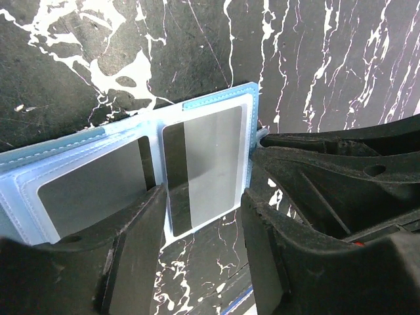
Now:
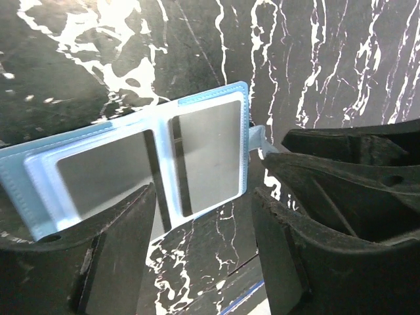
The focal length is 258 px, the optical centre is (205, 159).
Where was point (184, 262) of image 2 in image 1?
[185, 272]
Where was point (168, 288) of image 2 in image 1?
[167, 299]
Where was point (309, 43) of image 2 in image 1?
[321, 31]
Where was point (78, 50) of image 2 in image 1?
[54, 42]
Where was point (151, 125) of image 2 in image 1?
[147, 131]
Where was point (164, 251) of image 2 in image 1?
[163, 264]
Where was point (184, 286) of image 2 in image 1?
[184, 295]
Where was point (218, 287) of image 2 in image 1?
[218, 291]
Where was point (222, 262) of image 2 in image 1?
[223, 267]
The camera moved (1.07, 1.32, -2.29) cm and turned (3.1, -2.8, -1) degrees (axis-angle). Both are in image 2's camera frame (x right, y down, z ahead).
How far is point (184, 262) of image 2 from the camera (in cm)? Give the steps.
In image 1: (185, 272)
Lens distortion: small
Corrected for the turn = (185, 272) rotated by (-3.1, 2.8, 1) degrees = (195, 288)
Disparity in y = 288 − 262 = 26 px
Pixels from centre = 288 − 159 = 129 px
Depth = (focal length × move down − pixels from centre × move ahead) / disparity = (258 × 1.32 − 129 × (-2.29)) / 26 = (340.56 − (-295.41)) / 26 = 635.97 / 26 = 24.5 cm
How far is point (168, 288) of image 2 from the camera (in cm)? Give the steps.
In image 1: (167, 299)
Lens distortion: small
Corrected for the turn = (167, 299) rotated by (-3.1, 2.8, 1) degrees = (176, 316)
Disparity in y = 316 − 288 = 28 px
Pixels from centre = 316 − 159 = 157 px
Depth = (focal length × move down − pixels from centre × move ahead) / disparity = (258 × 1.32 − 157 × (-2.29)) / 28 = (340.56 − (-359.53)) / 28 = 700.09 / 28 = 25.0 cm
